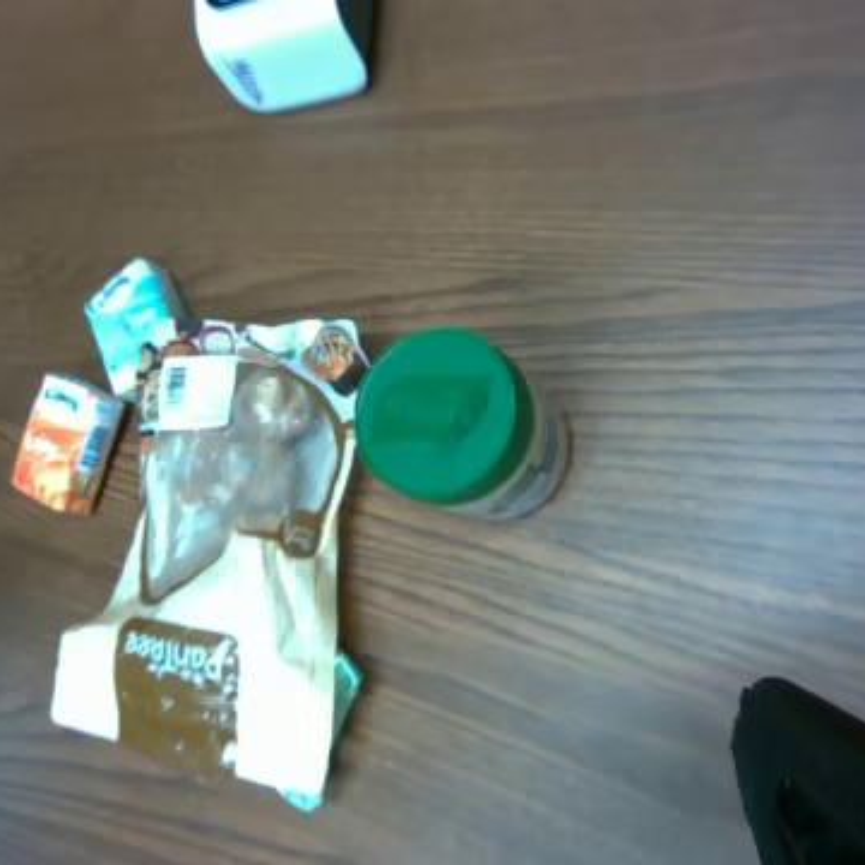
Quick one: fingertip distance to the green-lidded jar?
19.5 cm.
